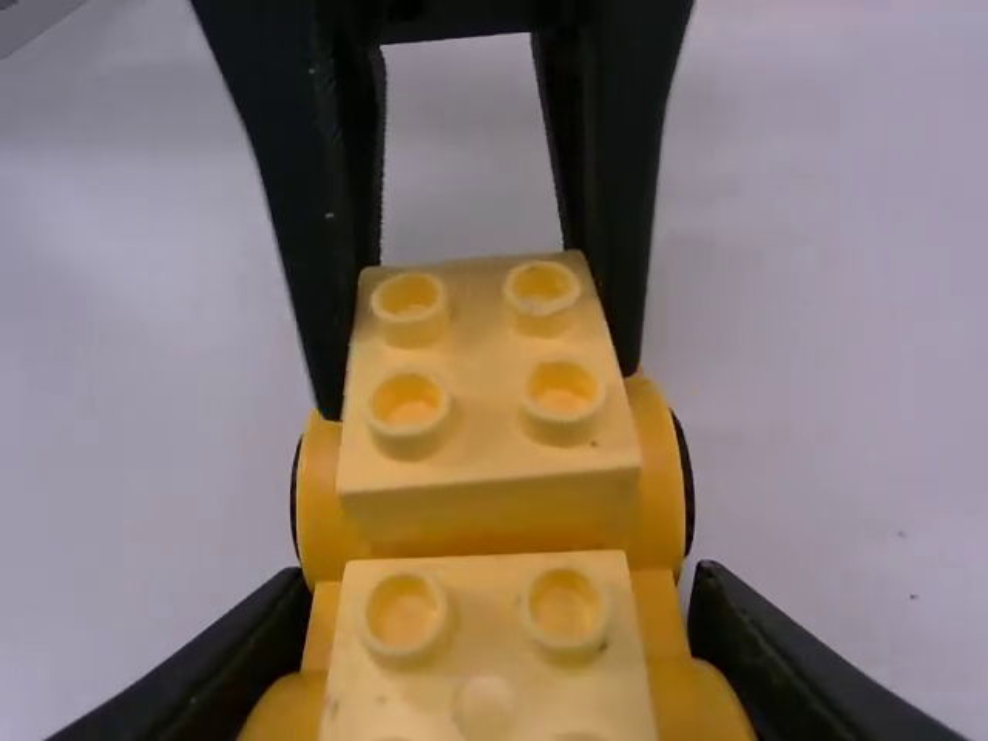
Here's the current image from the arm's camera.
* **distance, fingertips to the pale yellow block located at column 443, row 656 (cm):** 3.6
